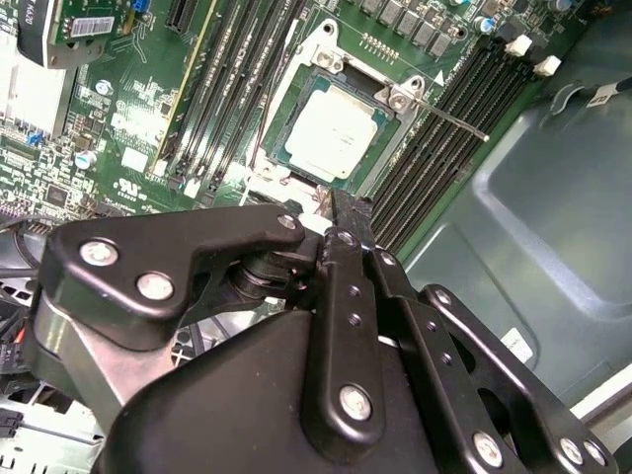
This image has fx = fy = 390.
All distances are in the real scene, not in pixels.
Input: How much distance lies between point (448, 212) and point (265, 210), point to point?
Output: 0.171 meters
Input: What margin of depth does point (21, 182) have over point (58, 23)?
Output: 0.102 meters
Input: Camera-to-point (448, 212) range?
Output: 0.251 meters
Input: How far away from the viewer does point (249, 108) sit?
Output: 0.216 meters
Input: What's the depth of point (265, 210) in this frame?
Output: 0.113 meters
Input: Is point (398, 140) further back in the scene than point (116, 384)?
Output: yep
